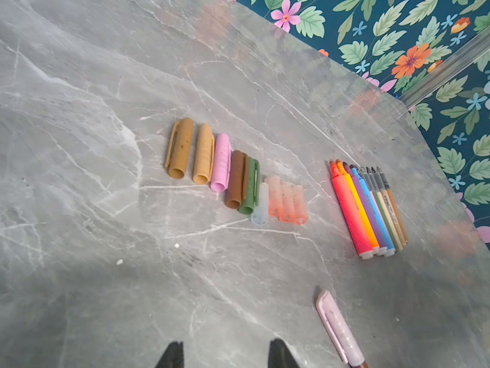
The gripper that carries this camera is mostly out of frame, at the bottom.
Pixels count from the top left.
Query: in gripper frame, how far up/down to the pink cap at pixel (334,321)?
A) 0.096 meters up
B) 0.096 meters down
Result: B) 0.096 meters down
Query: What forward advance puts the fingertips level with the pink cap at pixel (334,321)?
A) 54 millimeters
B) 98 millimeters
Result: B) 98 millimeters
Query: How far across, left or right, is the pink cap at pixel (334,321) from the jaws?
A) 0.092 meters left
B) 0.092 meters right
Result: B) 0.092 meters right
